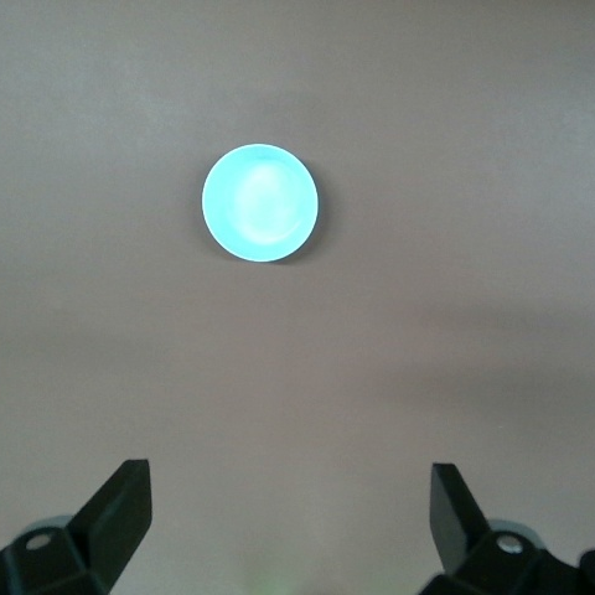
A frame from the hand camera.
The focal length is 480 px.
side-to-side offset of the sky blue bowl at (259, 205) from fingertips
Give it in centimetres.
left: 6.0
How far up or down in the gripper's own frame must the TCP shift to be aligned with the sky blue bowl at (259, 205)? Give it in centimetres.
up: 12.1
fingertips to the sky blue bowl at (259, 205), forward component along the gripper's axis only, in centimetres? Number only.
39.0
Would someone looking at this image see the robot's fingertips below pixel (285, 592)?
no
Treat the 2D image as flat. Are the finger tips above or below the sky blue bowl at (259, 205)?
below
